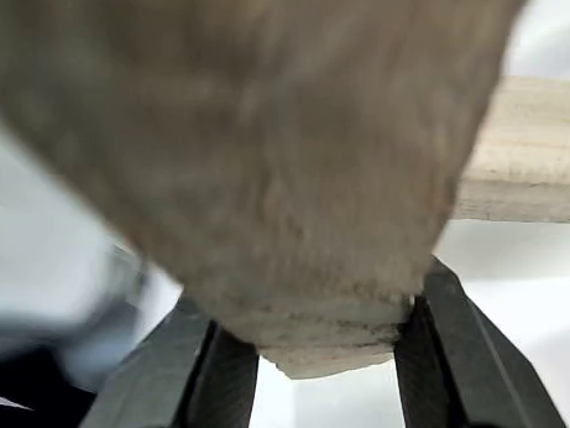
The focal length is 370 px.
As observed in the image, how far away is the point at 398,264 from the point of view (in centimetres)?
6.1

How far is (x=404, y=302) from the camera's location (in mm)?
67

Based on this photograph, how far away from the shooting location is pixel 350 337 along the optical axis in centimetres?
7.2

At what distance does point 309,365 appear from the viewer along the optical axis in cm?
8.3

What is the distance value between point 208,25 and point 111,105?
0.014 m

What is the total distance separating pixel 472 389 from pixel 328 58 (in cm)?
5.2

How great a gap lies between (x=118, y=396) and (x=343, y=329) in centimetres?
3.9

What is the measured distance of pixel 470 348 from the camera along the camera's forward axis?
58 mm

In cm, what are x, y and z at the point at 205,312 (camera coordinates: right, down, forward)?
(-1.3, 1.7, 6.4)

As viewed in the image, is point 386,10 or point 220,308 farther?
point 220,308

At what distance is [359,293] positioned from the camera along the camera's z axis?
0.063 m

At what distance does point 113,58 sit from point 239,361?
5.3 centimetres

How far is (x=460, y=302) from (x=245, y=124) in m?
0.047

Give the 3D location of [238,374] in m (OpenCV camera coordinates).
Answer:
(-0.009, 0.030, 0.069)

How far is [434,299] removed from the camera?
63mm

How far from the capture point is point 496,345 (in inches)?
2.32

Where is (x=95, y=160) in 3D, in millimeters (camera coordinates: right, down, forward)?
(-23, -7, 49)

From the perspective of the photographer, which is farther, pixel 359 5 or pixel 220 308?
pixel 220 308

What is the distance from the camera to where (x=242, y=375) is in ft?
0.232

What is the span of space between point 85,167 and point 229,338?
0.118 ft

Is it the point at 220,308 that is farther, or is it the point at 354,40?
the point at 220,308
